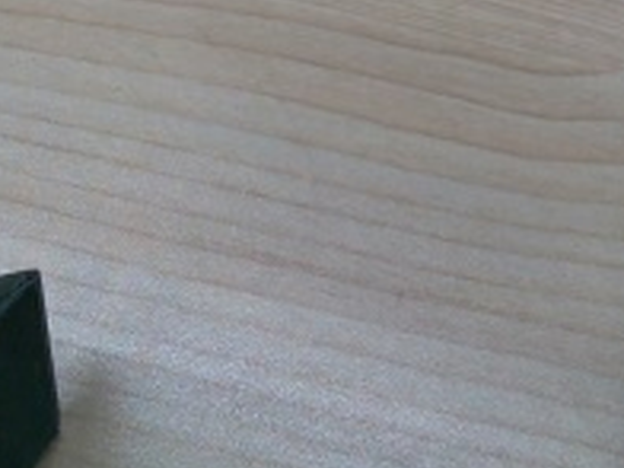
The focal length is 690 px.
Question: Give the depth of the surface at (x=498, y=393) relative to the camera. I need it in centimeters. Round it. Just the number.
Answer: 10

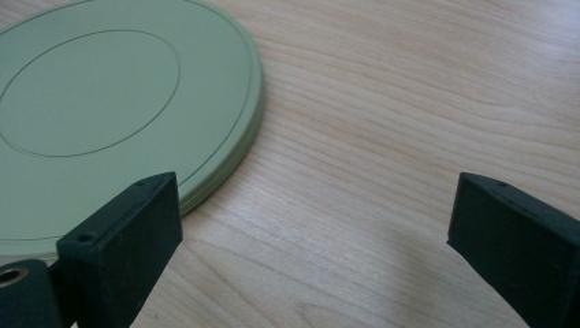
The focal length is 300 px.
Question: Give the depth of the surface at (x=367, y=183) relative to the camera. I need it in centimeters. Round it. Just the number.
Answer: 13

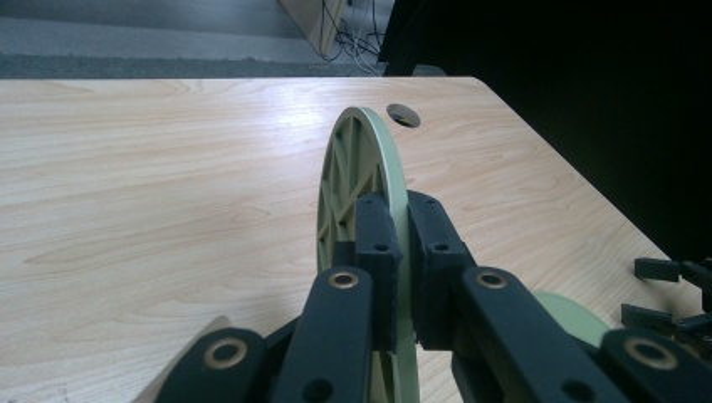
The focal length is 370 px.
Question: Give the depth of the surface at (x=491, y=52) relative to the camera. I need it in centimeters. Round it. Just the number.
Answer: 124

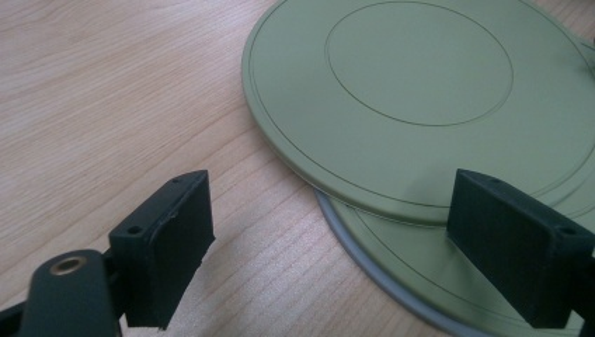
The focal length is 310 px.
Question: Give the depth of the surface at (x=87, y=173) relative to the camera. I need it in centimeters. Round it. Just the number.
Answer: 13

